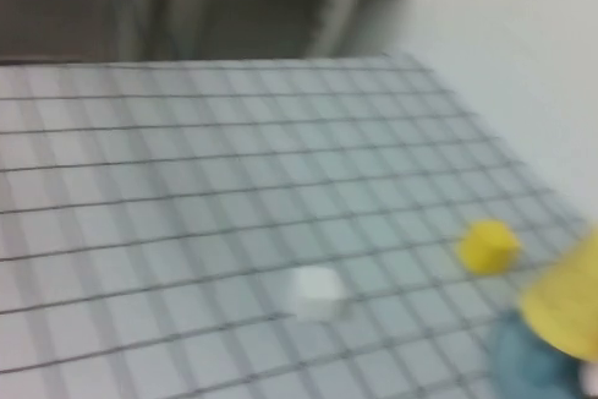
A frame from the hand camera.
Q: I'd like to know the width of the yellow block at pixel (x=489, y=247).
A: Approximately 5.0 cm.
